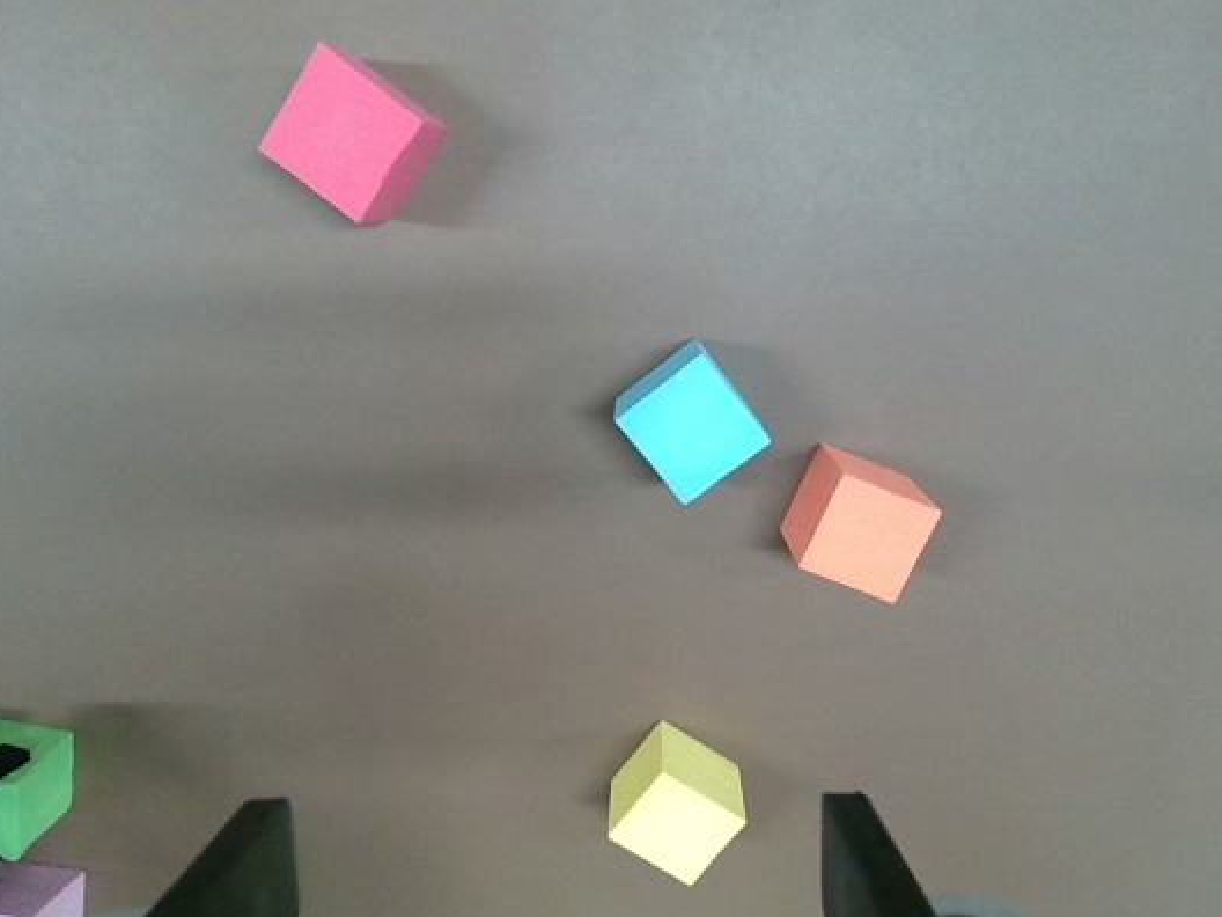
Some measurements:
1. Can you tell how far the yellow block @ (676, 813) is from the camera?
About 54.4 centimeters from the camera.
2. Can you tell how far the pink block @ (348, 133) is from the camera?
About 43.1 centimeters from the camera.
3. Can you tell how far the orange block @ (857, 524) is from the camera?
About 48.1 centimeters from the camera.
4. Can you tell how far the teal block @ (683, 415) is from the camera?
About 47.0 centimeters from the camera.
5. Does the yellow block @ (676, 813) measure wider than 20 centimeters across? Reply YES or NO.
NO
6. What is the true 3D distance from the orange block @ (857, 524) to the teal block @ (683, 415)?
About 11.1 centimeters apart.
